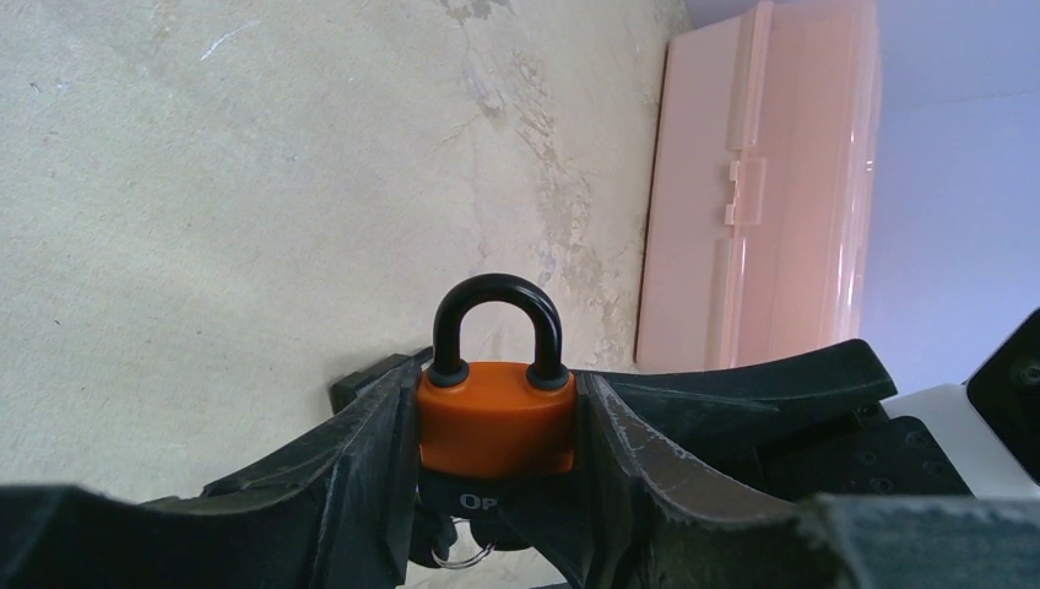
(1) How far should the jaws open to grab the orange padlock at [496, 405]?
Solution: approximately 3.9 cm
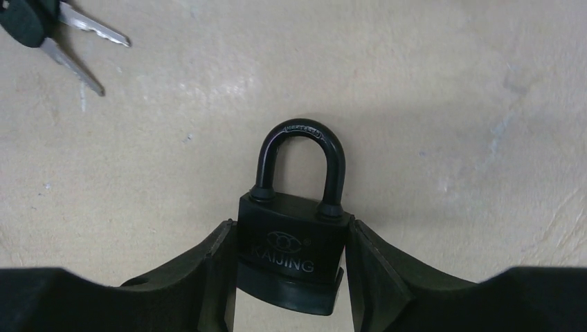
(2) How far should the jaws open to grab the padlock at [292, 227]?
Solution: approximately 5.0 cm
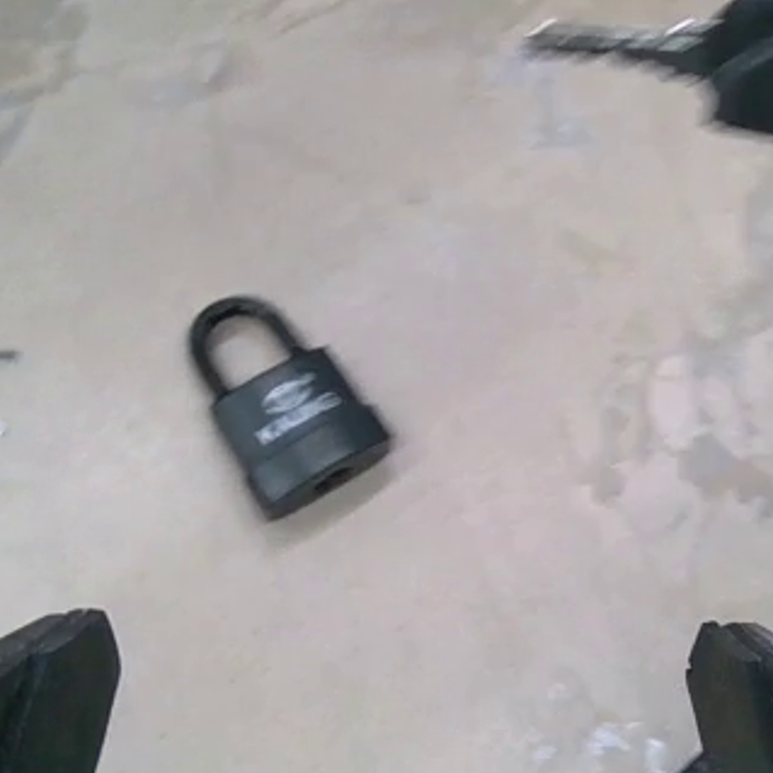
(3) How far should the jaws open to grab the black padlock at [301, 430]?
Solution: approximately 5.0 cm
